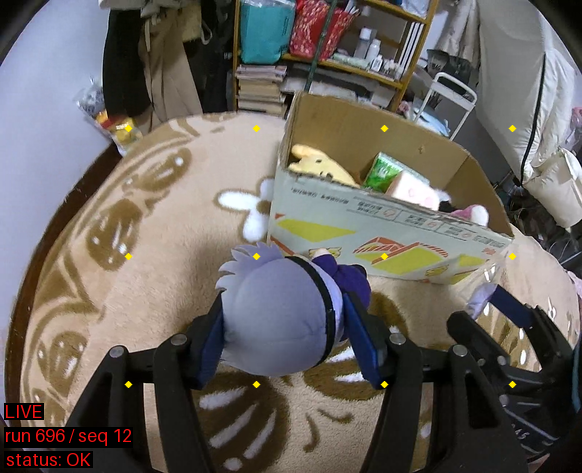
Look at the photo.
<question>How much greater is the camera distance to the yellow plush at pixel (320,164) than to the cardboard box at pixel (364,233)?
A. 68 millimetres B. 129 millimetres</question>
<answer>A</answer>
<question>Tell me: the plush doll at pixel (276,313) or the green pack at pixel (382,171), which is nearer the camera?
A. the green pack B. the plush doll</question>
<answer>B</answer>
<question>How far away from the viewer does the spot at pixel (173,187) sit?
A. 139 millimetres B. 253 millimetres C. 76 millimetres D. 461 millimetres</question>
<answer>B</answer>
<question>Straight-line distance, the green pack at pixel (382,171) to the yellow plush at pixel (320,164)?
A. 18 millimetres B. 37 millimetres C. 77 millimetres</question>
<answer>C</answer>
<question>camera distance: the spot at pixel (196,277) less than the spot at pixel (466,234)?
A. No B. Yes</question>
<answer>A</answer>
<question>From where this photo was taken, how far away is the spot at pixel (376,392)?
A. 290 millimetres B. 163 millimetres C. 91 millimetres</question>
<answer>B</answer>
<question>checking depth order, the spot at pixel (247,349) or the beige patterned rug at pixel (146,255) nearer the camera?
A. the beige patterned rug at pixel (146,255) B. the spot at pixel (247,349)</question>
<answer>B</answer>
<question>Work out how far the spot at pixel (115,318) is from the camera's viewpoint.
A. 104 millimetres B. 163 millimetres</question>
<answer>B</answer>
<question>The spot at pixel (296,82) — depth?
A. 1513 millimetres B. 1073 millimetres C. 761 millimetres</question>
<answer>C</answer>
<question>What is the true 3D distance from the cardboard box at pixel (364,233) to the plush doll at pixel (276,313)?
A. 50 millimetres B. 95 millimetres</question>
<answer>B</answer>
